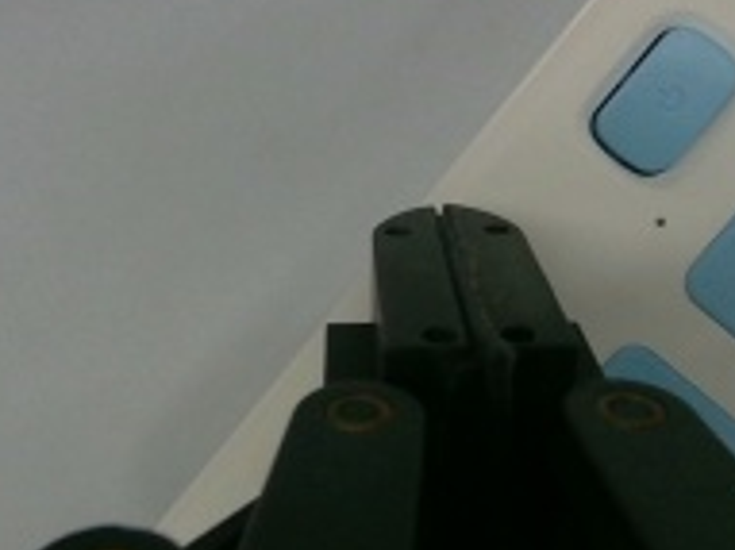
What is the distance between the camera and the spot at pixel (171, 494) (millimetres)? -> 153 mm
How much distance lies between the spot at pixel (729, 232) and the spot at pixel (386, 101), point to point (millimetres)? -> 61 mm
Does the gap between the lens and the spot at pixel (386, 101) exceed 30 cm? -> No
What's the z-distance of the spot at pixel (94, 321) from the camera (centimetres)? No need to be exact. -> 15 cm
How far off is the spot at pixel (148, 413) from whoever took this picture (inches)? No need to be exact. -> 6 in
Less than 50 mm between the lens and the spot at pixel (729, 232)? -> No
